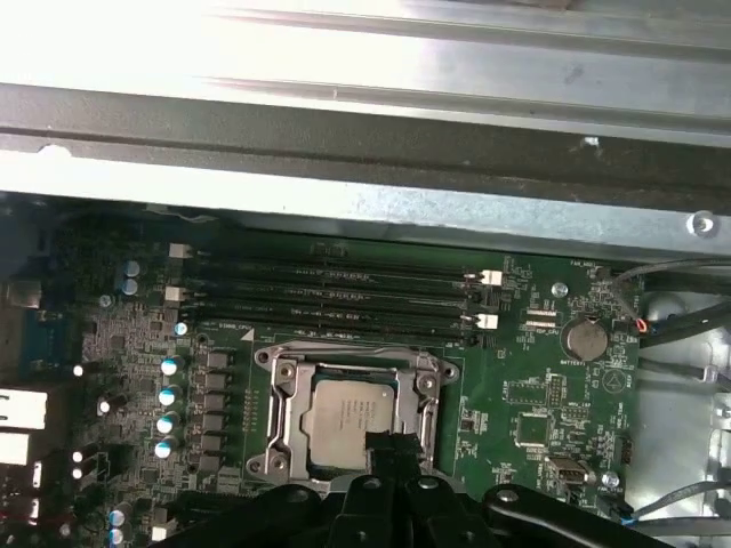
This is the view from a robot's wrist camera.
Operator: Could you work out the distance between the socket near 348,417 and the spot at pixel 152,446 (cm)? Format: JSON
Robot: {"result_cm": 10.3}
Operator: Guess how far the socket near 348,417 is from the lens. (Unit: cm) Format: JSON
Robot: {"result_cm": 22.3}
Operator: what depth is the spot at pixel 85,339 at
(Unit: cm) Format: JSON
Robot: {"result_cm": 22.9}
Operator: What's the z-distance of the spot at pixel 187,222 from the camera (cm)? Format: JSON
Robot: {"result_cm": 22.6}
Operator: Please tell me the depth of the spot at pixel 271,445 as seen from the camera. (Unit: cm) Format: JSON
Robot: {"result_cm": 22.6}
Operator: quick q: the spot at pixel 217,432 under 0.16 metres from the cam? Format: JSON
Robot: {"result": false}
